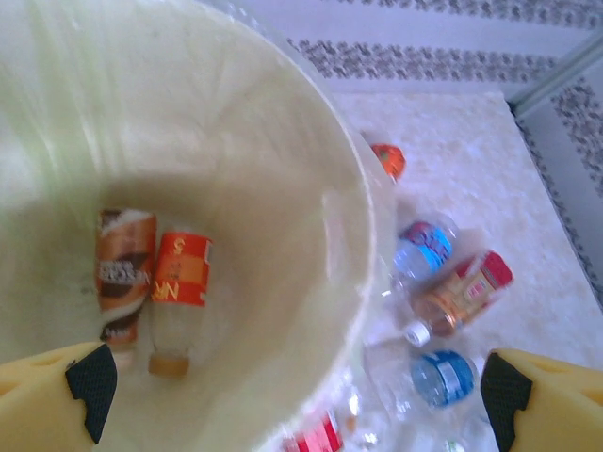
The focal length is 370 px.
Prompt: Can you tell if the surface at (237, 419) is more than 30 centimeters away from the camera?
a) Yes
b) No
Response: b

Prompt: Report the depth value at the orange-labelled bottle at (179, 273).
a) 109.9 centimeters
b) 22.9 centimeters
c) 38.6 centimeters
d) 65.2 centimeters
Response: c

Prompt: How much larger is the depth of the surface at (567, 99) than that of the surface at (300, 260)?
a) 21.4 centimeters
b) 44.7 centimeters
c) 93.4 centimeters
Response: b

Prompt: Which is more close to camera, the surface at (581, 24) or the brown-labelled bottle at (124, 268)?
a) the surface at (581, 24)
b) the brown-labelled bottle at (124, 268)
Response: b

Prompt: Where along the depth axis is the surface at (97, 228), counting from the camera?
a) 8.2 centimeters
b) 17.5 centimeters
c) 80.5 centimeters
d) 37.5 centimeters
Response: d

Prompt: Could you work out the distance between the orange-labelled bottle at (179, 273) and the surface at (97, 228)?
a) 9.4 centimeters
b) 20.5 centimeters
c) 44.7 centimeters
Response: a

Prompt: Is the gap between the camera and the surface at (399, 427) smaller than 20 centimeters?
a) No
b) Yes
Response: a

